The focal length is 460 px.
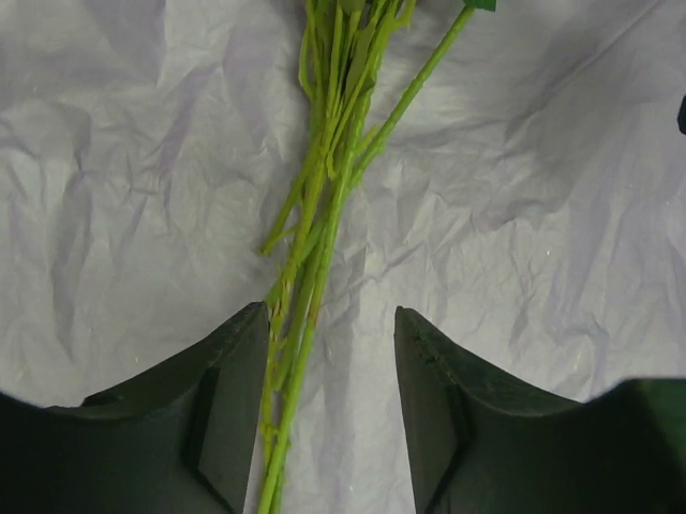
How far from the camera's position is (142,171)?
0.649ft

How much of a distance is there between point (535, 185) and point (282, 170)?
0.126m

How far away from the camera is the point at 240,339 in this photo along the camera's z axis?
10.9cm

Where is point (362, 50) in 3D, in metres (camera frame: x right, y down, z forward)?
(0.008, -0.085, 0.191)

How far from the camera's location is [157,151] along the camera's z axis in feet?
0.660

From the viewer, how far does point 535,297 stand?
0.242 m

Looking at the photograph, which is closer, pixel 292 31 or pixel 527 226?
pixel 292 31

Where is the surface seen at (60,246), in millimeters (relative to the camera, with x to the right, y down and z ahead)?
(-116, -4, 188)

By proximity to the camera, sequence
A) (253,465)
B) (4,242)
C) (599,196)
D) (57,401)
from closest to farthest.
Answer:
1. (4,242)
2. (57,401)
3. (253,465)
4. (599,196)

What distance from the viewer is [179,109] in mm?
207

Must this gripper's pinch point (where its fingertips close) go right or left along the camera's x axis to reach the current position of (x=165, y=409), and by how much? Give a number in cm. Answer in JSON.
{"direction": "left", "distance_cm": 2.0}

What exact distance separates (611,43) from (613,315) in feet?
0.472

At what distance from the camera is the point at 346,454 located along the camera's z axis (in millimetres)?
232

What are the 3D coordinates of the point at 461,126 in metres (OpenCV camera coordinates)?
(0.059, -0.065, 0.230)

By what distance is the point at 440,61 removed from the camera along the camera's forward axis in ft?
0.744

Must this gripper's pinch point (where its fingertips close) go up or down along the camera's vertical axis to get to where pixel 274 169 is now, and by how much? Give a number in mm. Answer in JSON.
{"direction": "up", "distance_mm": 59}

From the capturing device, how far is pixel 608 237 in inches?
9.86

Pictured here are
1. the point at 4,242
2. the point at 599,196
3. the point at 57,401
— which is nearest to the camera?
the point at 4,242

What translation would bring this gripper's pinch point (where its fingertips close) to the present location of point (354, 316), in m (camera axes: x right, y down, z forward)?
(0.010, 0.010, 0.077)

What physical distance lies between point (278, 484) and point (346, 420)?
4.5 cm

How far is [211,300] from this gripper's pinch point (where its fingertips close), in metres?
0.084

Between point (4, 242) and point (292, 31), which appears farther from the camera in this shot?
point (292, 31)

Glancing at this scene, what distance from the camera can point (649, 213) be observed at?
25.5 cm

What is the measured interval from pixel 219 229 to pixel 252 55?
8.1cm

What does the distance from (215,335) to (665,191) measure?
0.259 metres

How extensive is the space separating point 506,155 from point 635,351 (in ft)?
0.437
